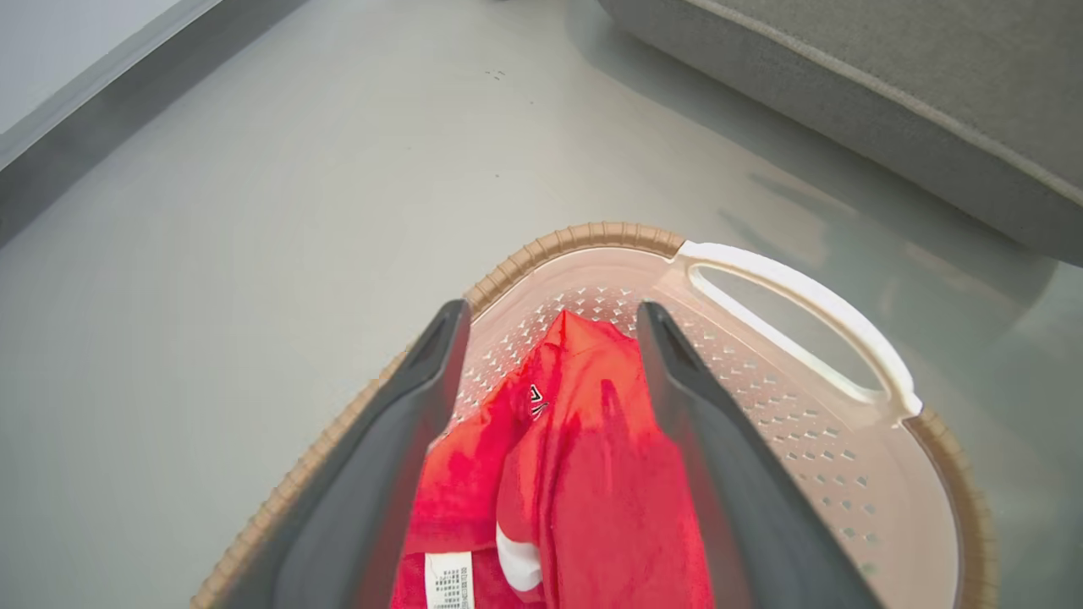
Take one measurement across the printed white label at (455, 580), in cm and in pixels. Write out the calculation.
Real span ≈ 2.6 cm
Opposite edges: (425, 581), (472, 580)
Span in pixels = √((472 − 425)² + (581 − 580)²) = 47 px
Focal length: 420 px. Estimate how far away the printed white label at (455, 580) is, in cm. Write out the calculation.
Distance from the camera = focal length × real span / span in pixels = 420 × 2.6 / 47 = 23.2 cm
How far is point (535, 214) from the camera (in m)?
0.38
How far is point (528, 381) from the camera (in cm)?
25.7
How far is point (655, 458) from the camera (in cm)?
21.8
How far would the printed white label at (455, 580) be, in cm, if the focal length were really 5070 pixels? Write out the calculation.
Distance from the camera = focal length × real span / span in pixels = 5070 × 2.6 / 47 = 280.5 cm
